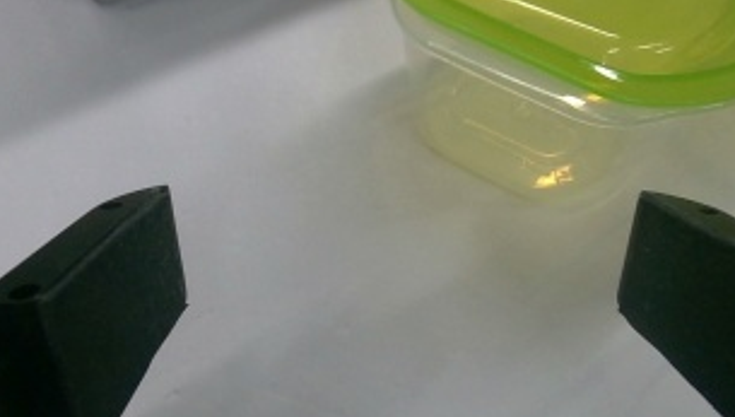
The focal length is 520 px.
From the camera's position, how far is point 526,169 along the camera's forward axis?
168 millimetres

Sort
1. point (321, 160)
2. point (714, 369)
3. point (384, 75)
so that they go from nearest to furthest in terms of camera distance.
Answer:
point (714, 369)
point (321, 160)
point (384, 75)

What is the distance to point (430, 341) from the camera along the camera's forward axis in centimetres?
13.5

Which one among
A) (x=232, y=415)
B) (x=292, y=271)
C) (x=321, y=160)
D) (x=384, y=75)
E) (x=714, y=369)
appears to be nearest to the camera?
(x=714, y=369)

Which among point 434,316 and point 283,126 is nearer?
point 434,316

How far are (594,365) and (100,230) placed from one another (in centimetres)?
12.1

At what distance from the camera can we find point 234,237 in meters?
0.15

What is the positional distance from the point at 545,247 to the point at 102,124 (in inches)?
5.51

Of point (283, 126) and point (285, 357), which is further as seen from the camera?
point (283, 126)

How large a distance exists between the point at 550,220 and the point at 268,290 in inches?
3.40

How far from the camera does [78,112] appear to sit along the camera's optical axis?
16.4cm

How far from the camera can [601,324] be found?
0.467 ft

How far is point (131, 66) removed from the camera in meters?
0.18

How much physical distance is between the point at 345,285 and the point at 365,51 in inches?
3.57

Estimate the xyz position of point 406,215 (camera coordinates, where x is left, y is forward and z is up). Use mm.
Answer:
(-11, 155, -2)

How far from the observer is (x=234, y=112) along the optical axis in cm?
16.9

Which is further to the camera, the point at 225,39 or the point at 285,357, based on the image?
the point at 225,39

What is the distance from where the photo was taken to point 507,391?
130 millimetres

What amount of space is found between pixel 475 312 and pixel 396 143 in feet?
0.20

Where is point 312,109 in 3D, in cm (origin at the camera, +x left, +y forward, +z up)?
(1.8, 17.3, 3.2)

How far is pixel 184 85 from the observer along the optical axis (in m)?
0.17

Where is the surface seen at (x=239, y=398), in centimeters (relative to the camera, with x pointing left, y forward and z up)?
(3.0, 12.3, -4.5)

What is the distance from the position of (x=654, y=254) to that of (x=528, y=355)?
5.4cm
